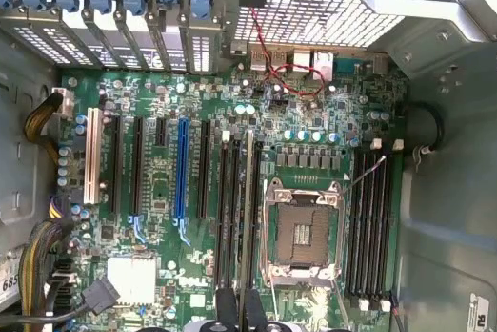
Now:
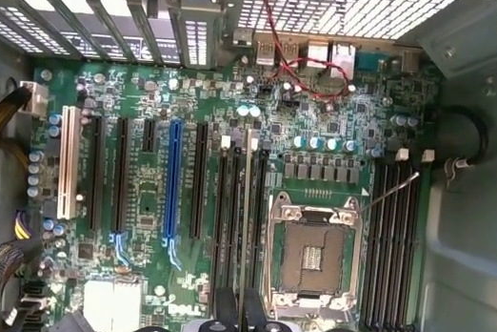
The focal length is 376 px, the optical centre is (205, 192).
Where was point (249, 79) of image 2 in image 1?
[245, 82]
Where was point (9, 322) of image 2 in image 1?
[45, 292]
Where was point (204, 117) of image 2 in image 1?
[207, 116]
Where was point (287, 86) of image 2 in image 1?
[277, 87]
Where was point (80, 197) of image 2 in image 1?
[103, 185]
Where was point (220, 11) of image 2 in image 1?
[220, 29]
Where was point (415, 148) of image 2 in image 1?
[388, 138]
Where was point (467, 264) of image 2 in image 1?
[431, 234]
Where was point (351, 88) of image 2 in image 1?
[332, 88]
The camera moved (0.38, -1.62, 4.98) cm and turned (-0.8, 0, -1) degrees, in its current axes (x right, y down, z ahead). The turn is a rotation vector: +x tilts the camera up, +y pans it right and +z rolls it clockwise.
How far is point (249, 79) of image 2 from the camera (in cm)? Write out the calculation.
Match in image 1: (245, 82)
Lens distortion: small
Without the rotation = (245, 82) rotated by (0.8, 0, 1) degrees = (247, 77)
Disparity in x = 247 - 249 = -2 px, too small to triangulate
Depth by eye ≈ 27.9 cm
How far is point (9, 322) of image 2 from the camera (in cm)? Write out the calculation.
Match in image 1: (45, 292)
Lens distortion: small
Without the rotation = (45, 292) rotated by (0.8, 0, 1) degrees = (44, 284)
Disparity in y = 284 - 322 = -38 px
Pixels from centre = 284 - 192 = 92 px
Depth = (focal length · move down - pixels from centre · move ahead) / disparity = (376 · (-1.62) - 92 · 4.98) / (-38) = (-609.12 - 458.16) / (-38) = -1067.28 / (-38) = 28.1 cm
